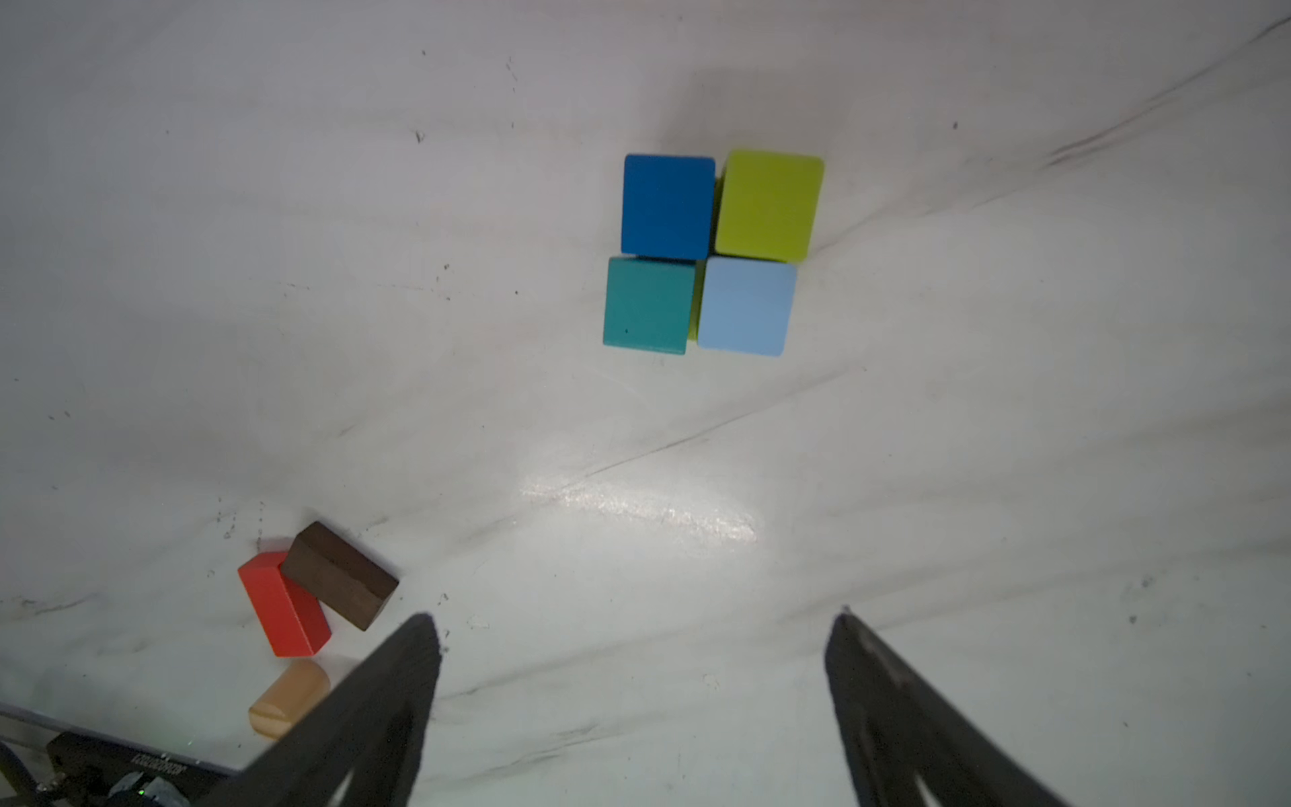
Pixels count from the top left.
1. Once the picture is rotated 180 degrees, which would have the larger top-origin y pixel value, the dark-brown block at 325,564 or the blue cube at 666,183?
the blue cube
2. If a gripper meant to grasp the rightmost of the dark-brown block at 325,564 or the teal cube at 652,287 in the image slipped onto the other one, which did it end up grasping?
the dark-brown block
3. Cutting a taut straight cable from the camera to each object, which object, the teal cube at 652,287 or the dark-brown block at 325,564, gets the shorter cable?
the teal cube
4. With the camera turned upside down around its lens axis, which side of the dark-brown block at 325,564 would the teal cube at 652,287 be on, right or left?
left
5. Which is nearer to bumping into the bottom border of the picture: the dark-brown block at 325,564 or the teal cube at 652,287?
the dark-brown block
